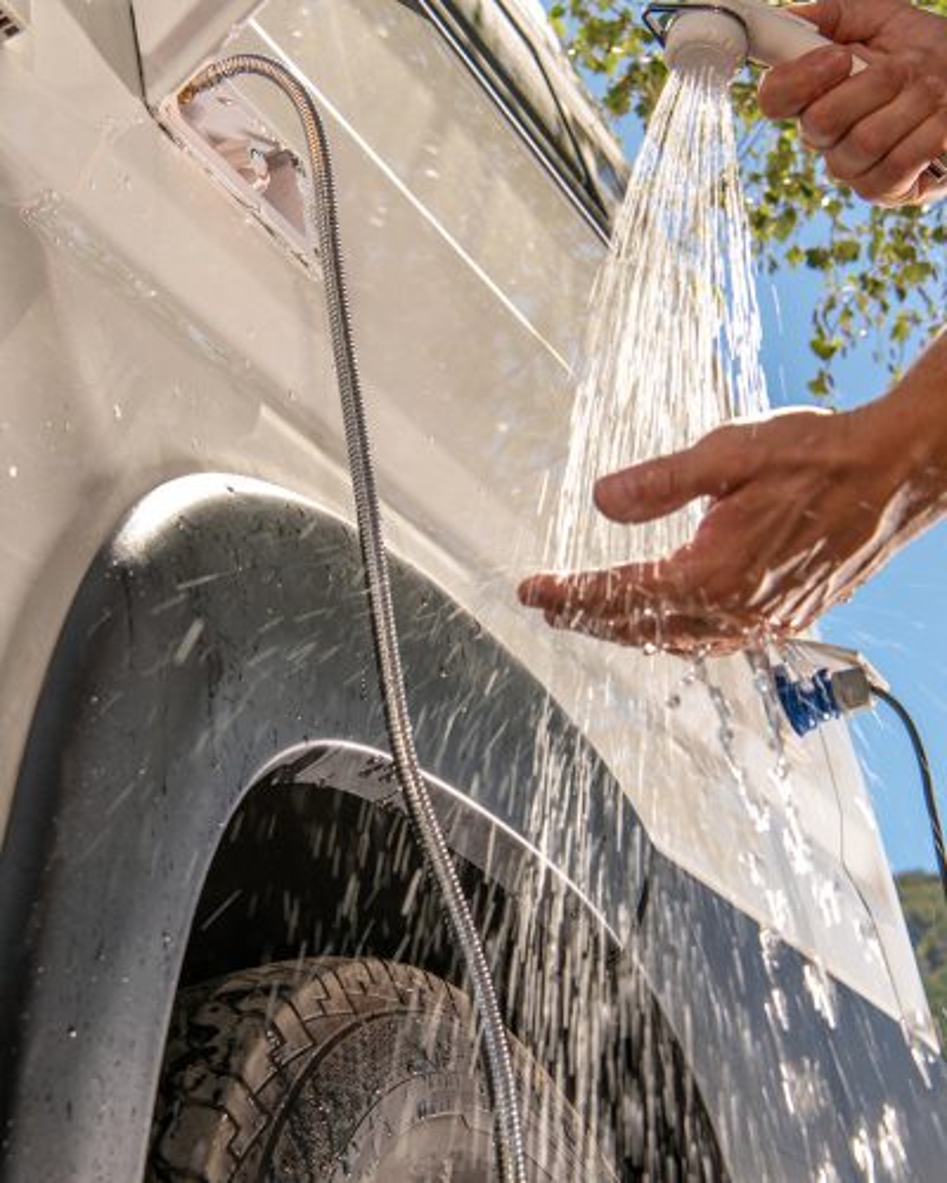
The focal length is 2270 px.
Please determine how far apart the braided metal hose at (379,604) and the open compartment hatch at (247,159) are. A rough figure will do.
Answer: 0.3 metres
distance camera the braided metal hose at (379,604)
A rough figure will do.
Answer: 1.6 metres
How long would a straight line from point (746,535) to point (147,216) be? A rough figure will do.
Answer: 0.6 metres
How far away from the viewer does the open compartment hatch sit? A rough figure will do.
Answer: 1.6 metres
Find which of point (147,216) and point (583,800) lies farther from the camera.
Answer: point (583,800)
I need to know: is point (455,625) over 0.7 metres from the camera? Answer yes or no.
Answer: yes
